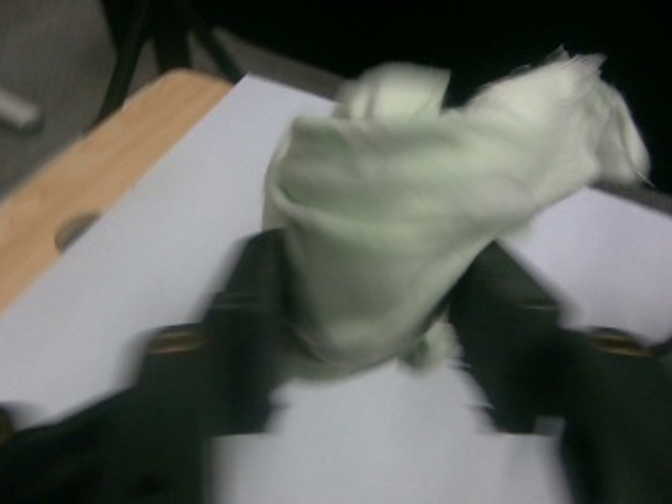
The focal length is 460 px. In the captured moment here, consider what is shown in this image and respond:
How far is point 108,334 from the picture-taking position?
0.997ft

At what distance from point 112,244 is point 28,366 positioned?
104mm

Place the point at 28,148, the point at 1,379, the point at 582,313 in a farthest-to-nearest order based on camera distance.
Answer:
1. the point at 28,148
2. the point at 582,313
3. the point at 1,379

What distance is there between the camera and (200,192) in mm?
389

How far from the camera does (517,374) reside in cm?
7.6

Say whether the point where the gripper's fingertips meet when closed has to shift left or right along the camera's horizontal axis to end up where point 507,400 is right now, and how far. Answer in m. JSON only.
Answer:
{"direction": "right", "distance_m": 0.023}

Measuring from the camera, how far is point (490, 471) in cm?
27.7

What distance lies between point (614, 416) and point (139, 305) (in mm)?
316

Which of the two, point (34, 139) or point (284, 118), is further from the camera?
point (34, 139)

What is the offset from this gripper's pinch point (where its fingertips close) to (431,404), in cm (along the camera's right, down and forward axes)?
(5.5, 9.2, 18.5)

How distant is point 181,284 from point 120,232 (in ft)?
0.239

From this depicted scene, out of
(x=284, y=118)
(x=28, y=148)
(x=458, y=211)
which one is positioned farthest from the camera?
(x=28, y=148)

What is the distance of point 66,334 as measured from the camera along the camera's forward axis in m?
0.301

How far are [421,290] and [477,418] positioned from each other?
0.795ft

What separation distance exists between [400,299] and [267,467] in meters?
0.218

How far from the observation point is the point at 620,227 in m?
0.413

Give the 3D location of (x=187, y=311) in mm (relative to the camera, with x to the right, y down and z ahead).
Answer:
(-105, 42, 320)

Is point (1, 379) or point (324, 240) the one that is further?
point (1, 379)

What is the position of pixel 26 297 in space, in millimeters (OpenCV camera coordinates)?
(-218, 32, 314)

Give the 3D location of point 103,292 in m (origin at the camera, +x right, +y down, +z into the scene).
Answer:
(-0.167, 0.029, 0.322)

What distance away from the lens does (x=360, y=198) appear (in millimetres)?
86

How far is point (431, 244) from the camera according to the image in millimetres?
86

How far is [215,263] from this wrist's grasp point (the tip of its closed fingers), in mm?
254

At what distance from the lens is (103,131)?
1.467ft

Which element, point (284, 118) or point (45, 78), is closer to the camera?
point (284, 118)

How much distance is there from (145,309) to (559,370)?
0.992 ft

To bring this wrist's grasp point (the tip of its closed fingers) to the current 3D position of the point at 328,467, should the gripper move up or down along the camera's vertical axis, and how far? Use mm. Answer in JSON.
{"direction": "down", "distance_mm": 120}
